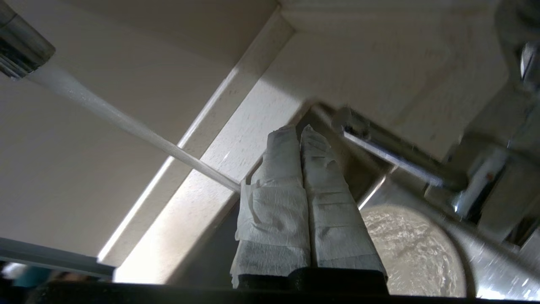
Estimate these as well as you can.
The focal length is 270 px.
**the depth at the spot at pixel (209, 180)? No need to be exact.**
0.41 m.

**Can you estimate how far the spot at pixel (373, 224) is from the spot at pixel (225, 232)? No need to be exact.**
0.21 m.

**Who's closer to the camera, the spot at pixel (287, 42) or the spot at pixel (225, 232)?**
The spot at pixel (225, 232).

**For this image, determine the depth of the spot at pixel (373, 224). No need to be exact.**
0.39 m.

